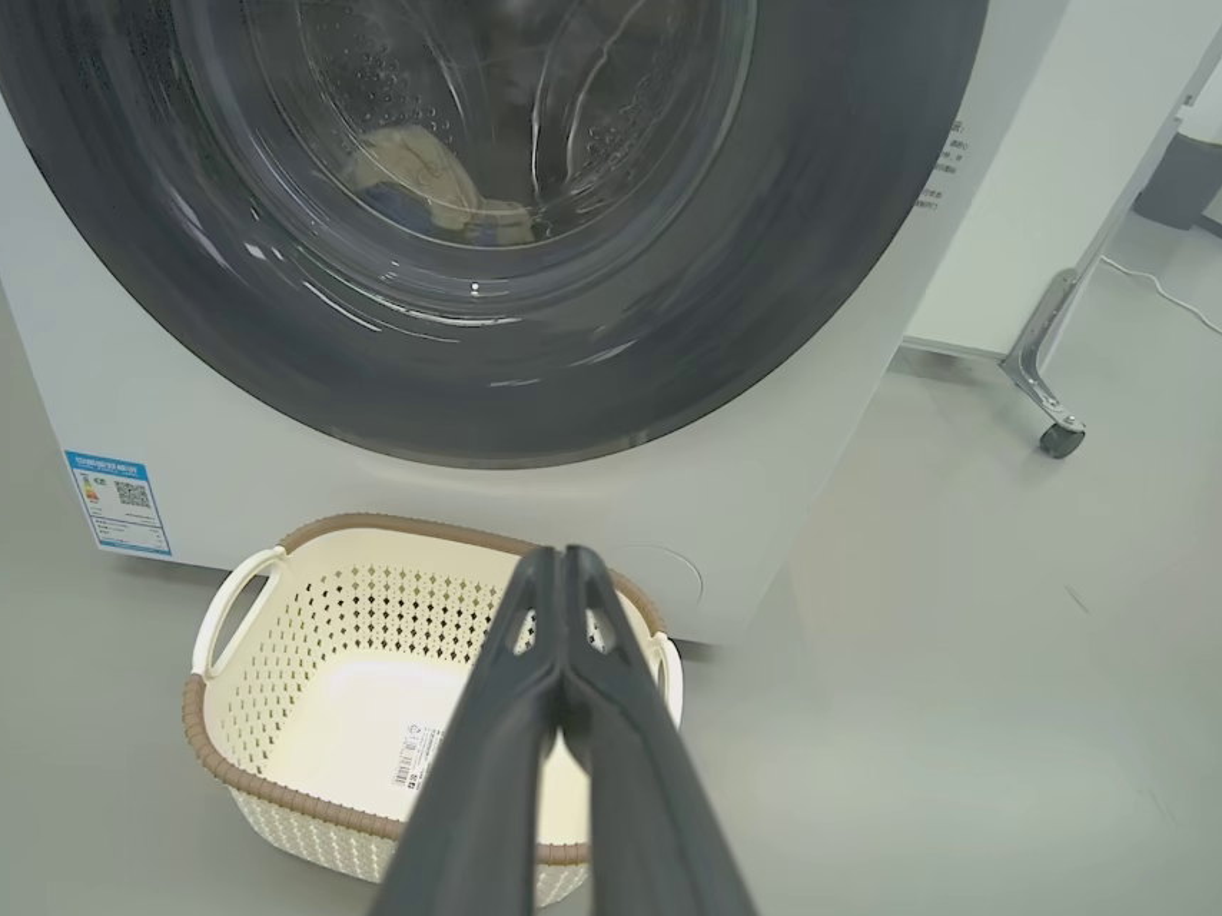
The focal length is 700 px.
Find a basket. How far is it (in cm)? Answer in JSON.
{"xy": [321, 700], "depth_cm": 56.0}
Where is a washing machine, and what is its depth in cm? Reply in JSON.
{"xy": [467, 235], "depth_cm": 48.0}
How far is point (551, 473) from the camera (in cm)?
51.9
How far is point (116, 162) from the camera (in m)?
0.377
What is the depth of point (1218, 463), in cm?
114.3
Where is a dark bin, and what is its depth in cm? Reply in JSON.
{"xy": [1198, 163], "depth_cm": 261.1}
